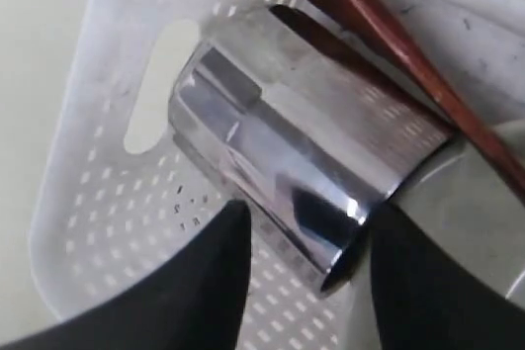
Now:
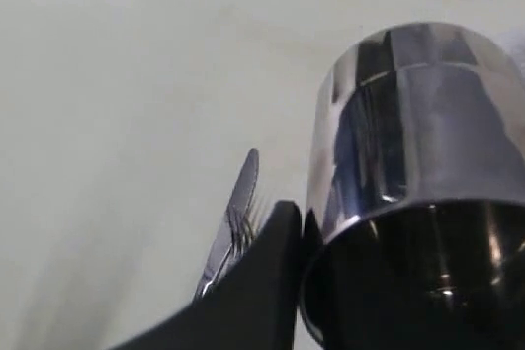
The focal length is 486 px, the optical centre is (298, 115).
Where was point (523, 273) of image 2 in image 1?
moved
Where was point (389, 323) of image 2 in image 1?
on the gripper
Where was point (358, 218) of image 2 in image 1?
moved
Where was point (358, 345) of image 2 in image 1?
on the gripper
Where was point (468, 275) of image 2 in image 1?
moved
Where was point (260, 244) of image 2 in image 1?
on the gripper
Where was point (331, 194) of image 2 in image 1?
moved
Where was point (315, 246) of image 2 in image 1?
on the gripper
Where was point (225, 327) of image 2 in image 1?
on the gripper
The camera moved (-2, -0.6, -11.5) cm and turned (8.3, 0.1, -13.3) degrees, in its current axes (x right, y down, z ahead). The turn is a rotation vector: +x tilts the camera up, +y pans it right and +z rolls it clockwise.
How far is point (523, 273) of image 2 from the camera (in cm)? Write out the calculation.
Match in image 1: it moved, so can't triangulate
Depth ≈ 12.9 cm
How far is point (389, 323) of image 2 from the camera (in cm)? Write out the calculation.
Match in image 1: it moves with the camera, so can't triangulate
Depth ≈ 6.7 cm
